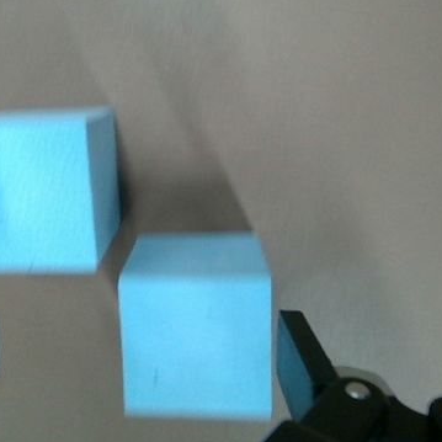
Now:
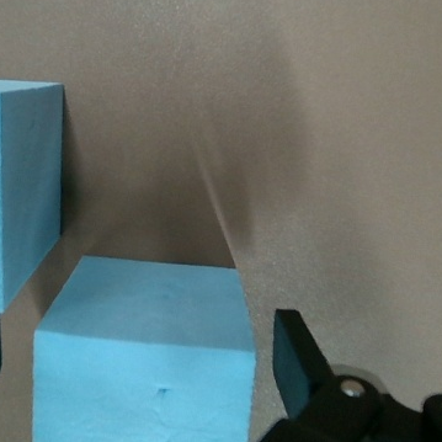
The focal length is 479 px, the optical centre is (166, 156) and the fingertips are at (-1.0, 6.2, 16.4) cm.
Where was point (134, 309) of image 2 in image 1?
[183, 264]
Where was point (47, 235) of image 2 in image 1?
[113, 222]
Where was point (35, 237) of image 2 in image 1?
[107, 222]
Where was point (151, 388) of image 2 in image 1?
[202, 313]
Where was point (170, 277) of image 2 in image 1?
[206, 242]
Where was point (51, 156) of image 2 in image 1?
[111, 163]
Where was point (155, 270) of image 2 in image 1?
[194, 239]
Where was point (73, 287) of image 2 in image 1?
[137, 255]
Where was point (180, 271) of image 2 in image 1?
[212, 237]
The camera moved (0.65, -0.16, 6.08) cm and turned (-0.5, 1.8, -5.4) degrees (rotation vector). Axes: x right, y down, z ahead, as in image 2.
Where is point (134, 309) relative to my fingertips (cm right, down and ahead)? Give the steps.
In image 1: (183, 264)
Lens distortion: small
With the camera's turn undone = (183, 264) rotated by (0.5, -1.8, 5.4) degrees = (158, 260)
Shift in y = 260 - 309 = -49 px
Pixels from centre = 260 - 156 = 104 px
Depth = (focal length × move down - pixels from centre × move ahead) / shift = (479 × (-0.16) - 104 × 6.08) / (-49) = (-76.64 - 632.32) / (-49) = -708.96 / (-49) = 14.5 cm
Right of the camera = (x - centre x) × depth / focal length = (134 - 166) × 14.5 / 479 = -1.0 cm
Down from the camera = (y - centre y) × depth / focal length = (309 - 156) × 14.5 / 479 = 4.6 cm
From the fingertips = (right, down, depth) - fingertips = (-1.0, 4.6, 14.5) - (-1.0, 6.2, 16.4) = (0.0, -1.6, -1.9) cm
Between the fingers? maybe
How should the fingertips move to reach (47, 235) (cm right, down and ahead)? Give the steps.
In image 1: (113, 222)
Lens distortion: small
With the camera's turn undone = (113, 222) rotated by (0.5, -1.8, 5.4) degrees = (92, 212)
Shift in x = 92 - 47 = 45 px
Pixels from centre = 92 - 166 = -74 px
Depth = (focal length × move right - pixels from centre × move ahead) / shift = (479 × 0.65 - (-74) × 6.08) / 45 = (311.35 - (-449.92)) / 45 = 761.27 / 45 = 16.9 cm
Right of the camera = (x - centre x) × depth / focal length = (47 - 166) × 16.9 / 479 = -4.2 cm
Down from the camera = (y - centre y) × depth / focal length = (235 - 156) × 16.9 / 479 = 2.8 cm
From the fingertips = (right, down, depth) - fingertips = (-4.2, 2.8, 16.9) - (-1.0, 6.2, 16.4) = (-3.2, -3.4, 0.5) cm
Between the fingers? no
